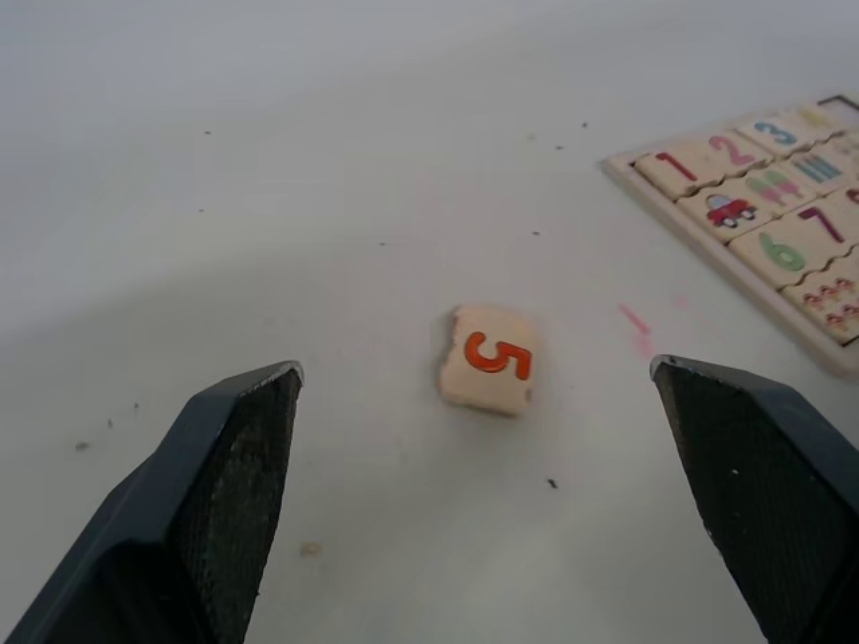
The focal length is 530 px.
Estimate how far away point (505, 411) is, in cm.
15.5
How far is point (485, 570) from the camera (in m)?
0.13
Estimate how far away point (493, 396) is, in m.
0.16
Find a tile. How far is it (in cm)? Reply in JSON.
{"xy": [487, 372], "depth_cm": 16.1}
